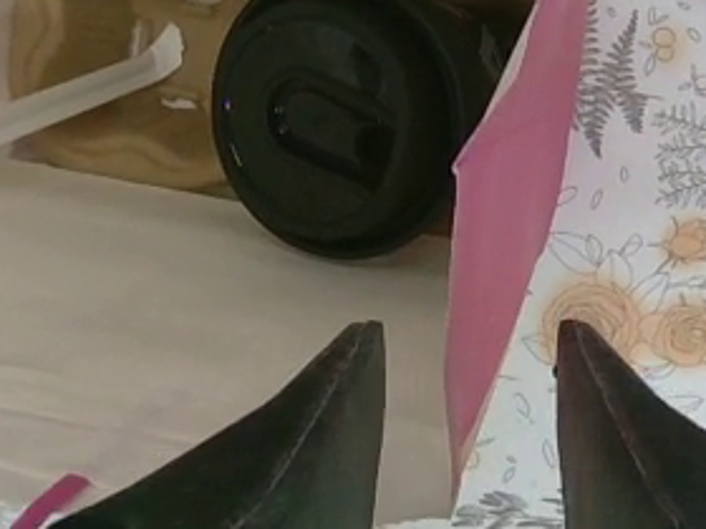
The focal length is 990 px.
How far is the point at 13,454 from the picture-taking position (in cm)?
18.7

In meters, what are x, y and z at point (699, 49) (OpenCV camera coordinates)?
(0.139, -0.087, 0.382)

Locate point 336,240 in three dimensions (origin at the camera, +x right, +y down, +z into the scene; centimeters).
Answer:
(-0.4, -0.7, 30.4)

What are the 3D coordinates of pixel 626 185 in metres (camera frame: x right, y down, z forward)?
(0.113, -0.033, 0.397)

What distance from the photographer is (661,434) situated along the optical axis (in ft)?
0.314

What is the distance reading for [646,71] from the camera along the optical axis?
388 millimetres

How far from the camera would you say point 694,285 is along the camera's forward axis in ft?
1.304

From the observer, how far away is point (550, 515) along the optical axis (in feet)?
1.400

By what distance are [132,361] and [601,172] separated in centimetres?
23.3

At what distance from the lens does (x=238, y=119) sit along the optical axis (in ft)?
1.008

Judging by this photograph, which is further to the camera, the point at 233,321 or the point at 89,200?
the point at 89,200

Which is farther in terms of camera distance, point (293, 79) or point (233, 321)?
point (293, 79)

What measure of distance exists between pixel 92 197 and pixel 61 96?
4.1 cm

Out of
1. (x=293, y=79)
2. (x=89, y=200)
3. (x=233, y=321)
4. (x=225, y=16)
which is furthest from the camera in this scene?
(x=225, y=16)

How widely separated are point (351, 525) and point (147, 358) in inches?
5.18

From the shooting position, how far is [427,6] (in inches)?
10.93

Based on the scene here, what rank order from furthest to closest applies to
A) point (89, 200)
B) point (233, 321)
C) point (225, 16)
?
point (225, 16)
point (89, 200)
point (233, 321)

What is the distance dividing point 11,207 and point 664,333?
25.3cm

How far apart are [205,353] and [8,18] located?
200 mm

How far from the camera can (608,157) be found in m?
0.397

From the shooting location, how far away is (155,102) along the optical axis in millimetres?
415

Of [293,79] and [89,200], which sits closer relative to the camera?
[293,79]
